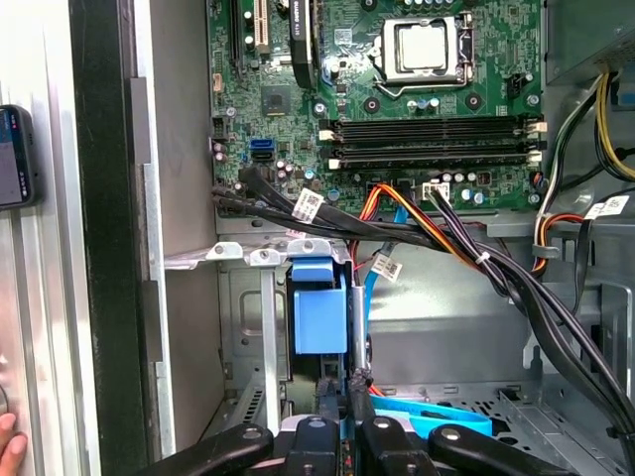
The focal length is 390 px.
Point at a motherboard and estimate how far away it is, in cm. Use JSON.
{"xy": [342, 96], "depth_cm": 28.9}
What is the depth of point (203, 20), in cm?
28.7
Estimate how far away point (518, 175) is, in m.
0.290
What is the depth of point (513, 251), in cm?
30.3
